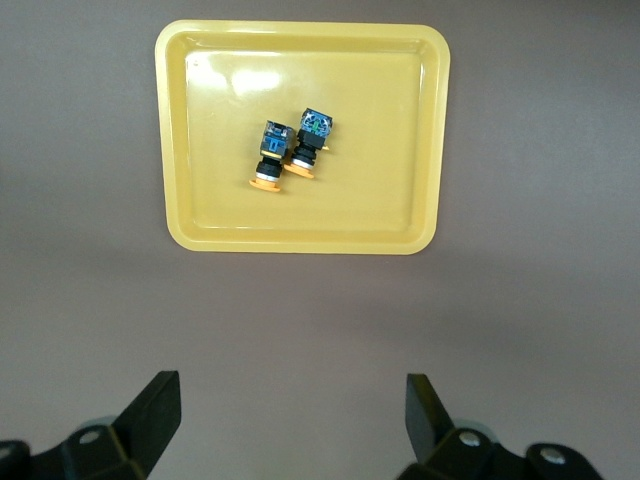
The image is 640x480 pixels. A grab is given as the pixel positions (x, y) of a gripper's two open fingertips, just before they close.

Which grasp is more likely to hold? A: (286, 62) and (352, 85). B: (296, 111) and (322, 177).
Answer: B

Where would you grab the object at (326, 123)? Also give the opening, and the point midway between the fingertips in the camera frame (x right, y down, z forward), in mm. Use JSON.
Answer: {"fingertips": [[300, 107], [318, 180]], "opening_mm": 90, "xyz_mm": [-16, -119, 475]}

